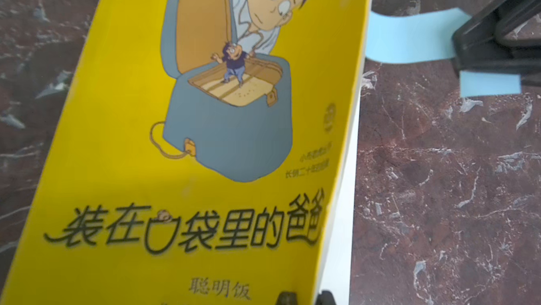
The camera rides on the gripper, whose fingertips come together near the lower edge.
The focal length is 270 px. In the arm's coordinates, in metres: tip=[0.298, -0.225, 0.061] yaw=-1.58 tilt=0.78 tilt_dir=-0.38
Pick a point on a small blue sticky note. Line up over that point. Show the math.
Small blue sticky note: pixel (478, 84)
Going straight down, the gripper lands at: (272, 276)
Gap right in the picture ≈ 0.060 m
Gap up in the picture ≈ 0.074 m
Picture right, in the arm's axes = (cos(yaw), sin(yaw)) = (cos(-1.58), sin(-1.58)) = (-0.009, -1.000)
Picture up, in the arm's axes = (-sin(yaw), cos(yaw)) = (1.000, -0.009)
Move = gap right * picture right + gap up * picture up = 0.060 * (-0.009, -1.000) + 0.074 * (1.000, -0.009) = (0.073, -0.061) m
New position = tip + move = (0.298, -0.225) + (0.073, -0.061) = (0.371, -0.286) m
Length of the move = sqrt(0.073^2 + (-0.061)^2) = 0.095 m
Lined up before the move (within 0.02 m)? 0.095 >= 0.02, so no
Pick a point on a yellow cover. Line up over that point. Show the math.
Yellow cover: pixel (175, 226)
Going straight down, the gripper lands at: (272, 276)
Gap right in the picture ≈ -0.046 m
Gap up in the picture ≈ 0.025 m
Picture right, in the arm's axes = (cos(yaw), sin(yaw)) = (cos(-1.58), sin(-1.58)) = (-0.009, -1.000)
Picture up, in the arm's axes = (-sin(yaw), cos(yaw)) = (1.000, -0.009)
Move = gap right * picture right + gap up * picture up = -0.046 * (-0.009, -1.000) + 0.025 * (1.000, -0.009) = (0.025, 0.046) m
New position = tip + move = (0.298, -0.225) + (0.025, 0.046) = (0.323, -0.179) m
Length of the move = sqrt(0.025^2 + 0.046^2) = 0.052 m
Lined up before the move (within 0.02 m)? 0.052 >= 0.02, so no
